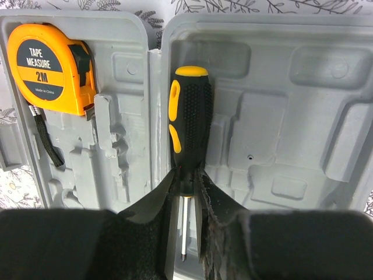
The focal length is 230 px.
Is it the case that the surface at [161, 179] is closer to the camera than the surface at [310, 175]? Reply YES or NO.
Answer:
NO
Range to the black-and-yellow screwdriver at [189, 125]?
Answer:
12.8 centimetres
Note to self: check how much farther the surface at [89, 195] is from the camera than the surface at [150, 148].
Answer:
3.3 centimetres
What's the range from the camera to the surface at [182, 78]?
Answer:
12.1 centimetres
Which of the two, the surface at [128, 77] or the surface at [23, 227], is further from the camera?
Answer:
the surface at [128, 77]
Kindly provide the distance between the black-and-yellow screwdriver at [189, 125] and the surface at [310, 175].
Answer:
7.9 centimetres
